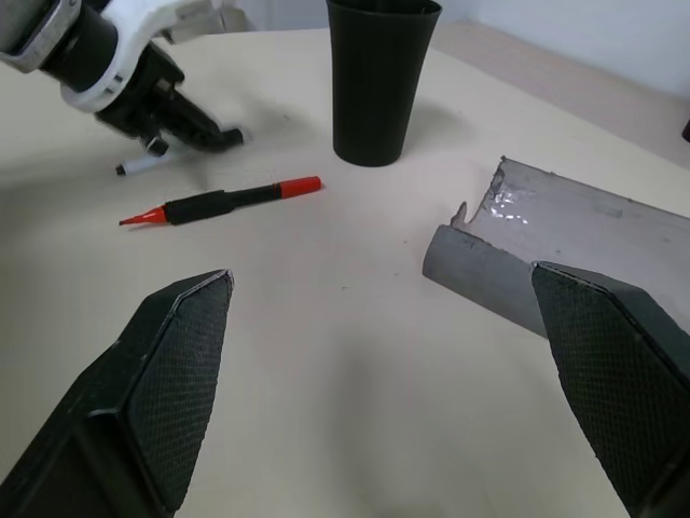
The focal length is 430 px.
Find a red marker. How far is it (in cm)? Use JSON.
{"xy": [214, 204], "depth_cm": 27.8}
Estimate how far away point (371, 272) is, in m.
0.25
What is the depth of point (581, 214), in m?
0.29
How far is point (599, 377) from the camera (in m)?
0.07
